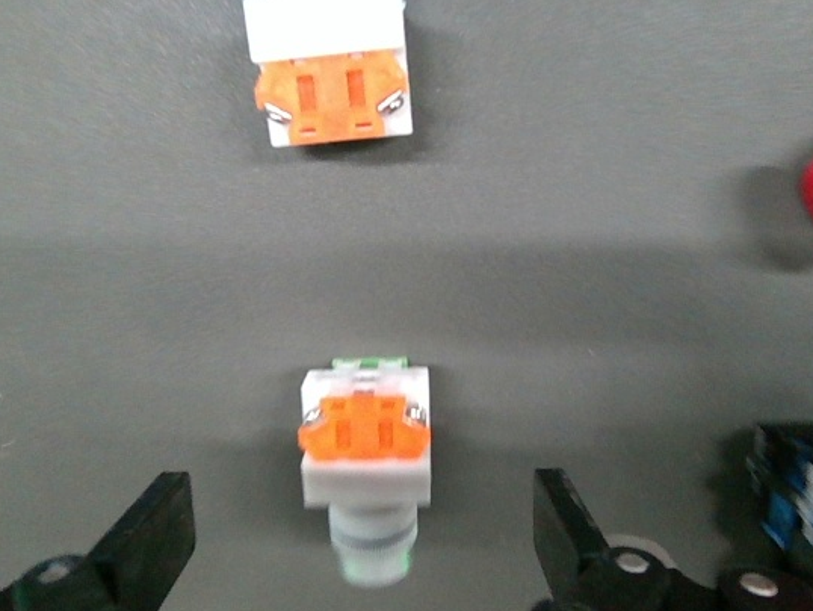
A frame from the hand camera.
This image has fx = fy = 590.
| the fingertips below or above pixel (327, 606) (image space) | above |
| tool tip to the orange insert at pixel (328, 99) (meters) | 0.111 |
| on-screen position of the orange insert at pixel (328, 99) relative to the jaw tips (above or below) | above |
